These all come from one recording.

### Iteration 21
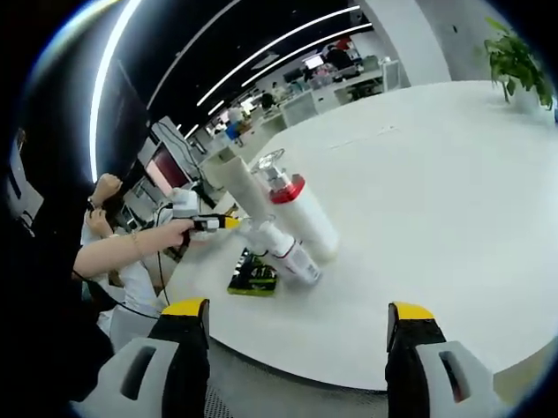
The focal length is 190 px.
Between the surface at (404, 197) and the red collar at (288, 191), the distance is 20.5 centimetres.

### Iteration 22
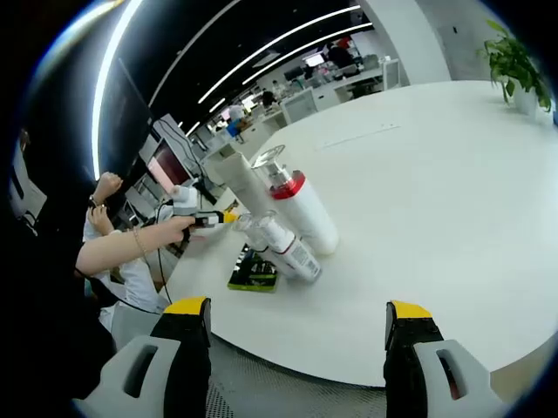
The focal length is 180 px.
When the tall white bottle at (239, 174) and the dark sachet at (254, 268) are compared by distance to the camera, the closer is the tall white bottle.
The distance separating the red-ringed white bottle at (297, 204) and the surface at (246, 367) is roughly 25.5 centimetres.

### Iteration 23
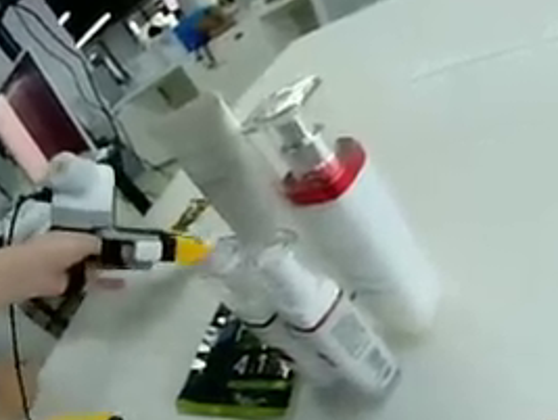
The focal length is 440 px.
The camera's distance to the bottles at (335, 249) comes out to 22.2 centimetres.
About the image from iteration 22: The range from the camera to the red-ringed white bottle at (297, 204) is 20.4 centimetres.
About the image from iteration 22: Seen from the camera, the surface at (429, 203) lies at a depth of 22.3 centimetres.
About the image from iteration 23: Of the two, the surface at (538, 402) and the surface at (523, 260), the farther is the surface at (523, 260).
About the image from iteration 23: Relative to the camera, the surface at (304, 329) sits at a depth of 20.4 centimetres.
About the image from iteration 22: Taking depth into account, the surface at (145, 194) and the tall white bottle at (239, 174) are 568.7 centimetres apart.
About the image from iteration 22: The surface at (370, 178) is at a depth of 34.0 centimetres.
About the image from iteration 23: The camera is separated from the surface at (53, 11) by 458.7 centimetres.
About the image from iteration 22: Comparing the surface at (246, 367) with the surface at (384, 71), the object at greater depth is the surface at (384, 71).
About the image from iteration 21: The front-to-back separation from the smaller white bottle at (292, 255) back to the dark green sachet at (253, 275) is 11.8 centimetres.
